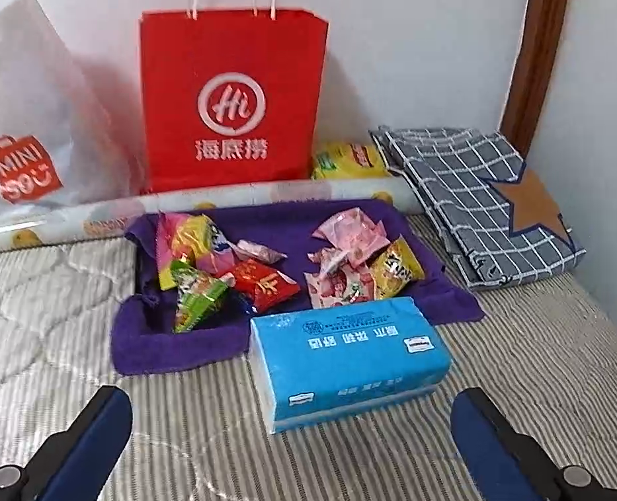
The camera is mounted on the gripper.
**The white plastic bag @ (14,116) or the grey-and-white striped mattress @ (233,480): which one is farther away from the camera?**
The white plastic bag is deeper.

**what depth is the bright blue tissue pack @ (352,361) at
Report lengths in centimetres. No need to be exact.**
Looks like 31 centimetres.

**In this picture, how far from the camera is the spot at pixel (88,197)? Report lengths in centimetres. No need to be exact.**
I'd say 47 centimetres.

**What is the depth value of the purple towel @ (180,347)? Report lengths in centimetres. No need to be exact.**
Approximately 33 centimetres.

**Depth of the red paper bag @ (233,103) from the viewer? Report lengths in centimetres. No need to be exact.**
49 centimetres from the camera.

